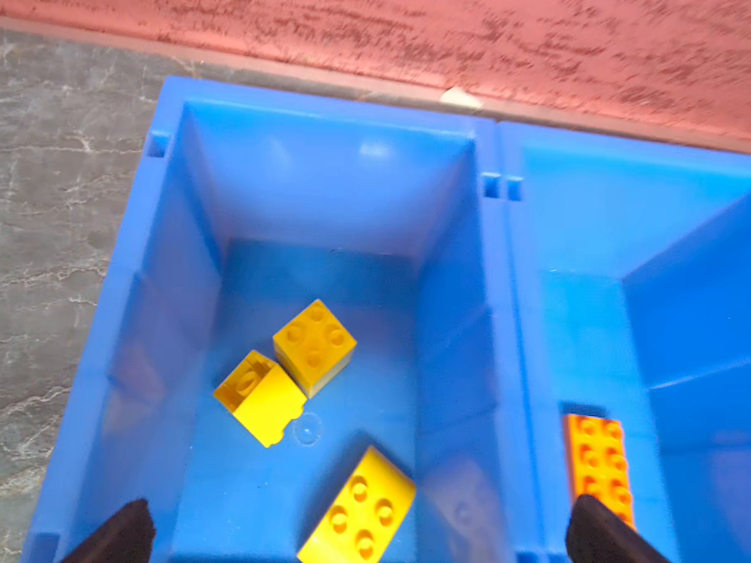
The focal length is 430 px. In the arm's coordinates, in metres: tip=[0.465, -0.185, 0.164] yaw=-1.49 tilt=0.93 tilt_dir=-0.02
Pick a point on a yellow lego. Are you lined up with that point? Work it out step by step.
Yellow lego: at (345, 545)
Where the gripper would land if it went straight down: (323, 513)
Gap right in the image ≈ 0.011 m
Gap up in the image ≈ -0.013 m
Image right, in the arm's axes = (cos(yaw), sin(yaw)) = (cos(-1.49), sin(-1.49)) = (0.081, -0.997)
Image up, in the arm's axes = (-sin(yaw), cos(yaw)) = (0.997, 0.081)
Move = gap right * image right + gap up * image up = 0.011 * (0.081, -0.997) + (-0.013) * (0.997, 0.081) = (-0.012, -0.012) m
Target = tip + move = (0.465, -0.185) + (-0.012, -0.012) = (0.453, -0.197) m
Length of the move = sqrt((-0.012)^2 + (-0.012)^2) = 0.017 m
Lined up (within 0.02 m)? 0.017 < 0.02, so yes
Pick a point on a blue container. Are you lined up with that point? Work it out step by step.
Blue container: at (731, 302)
Where the gripper would land if it went straight down: (323, 513)
Gap right in the image ≈ 0.209 m
Gap up in the image ≈ 0.090 m
Image right, in the arm's axes = (cos(yaw), sin(yaw)) = (cos(-1.49), sin(-1.49)) = (0.081, -0.997)
Image up, in the arm's axes = (-sin(yaw), cos(yaw)) = (0.997, 0.081)
Move = gap right * image right + gap up * image up = 0.209 * (0.081, -0.997) + 0.090 * (0.997, 0.081) = (0.107, -0.201) m
Target = tip + move = (0.465, -0.185) + (0.107, -0.201) = (0.572, -0.386) m
Length of the move = sqrt(0.107^2 + (-0.201)^2) = 0.228 m
Lined up (within 0.02 m)? 0.228 >= 0.02, so no
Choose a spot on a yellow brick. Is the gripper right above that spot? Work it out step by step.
Yellow brick: at (312, 344)
Where the gripper would land if it went straight down: (323, 513)
Gap right in the image ≈ -0.009 m
Gap up in the image ≈ 0.073 m
Image right, in the arm's axes = (cos(yaw), sin(yaw)) = (cos(-1.49), sin(-1.49)) = (0.081, -0.997)
Image up, in the arm's axes = (-sin(yaw), cos(yaw)) = (0.997, 0.081)
Move = gap right * image right + gap up * image up = -0.009 * (0.081, -0.997) + 0.073 * (0.997, 0.081) = (0.072, 0.015) m
Target = tip + move = (0.465, -0.185) + (0.072, 0.015) = (0.537, -0.170) m
Length of the move = sqrt(0.072^2 + 0.015^2) = 0.074 m
Lined up (within 0.02 m)? 0.074 >= 0.02, so no
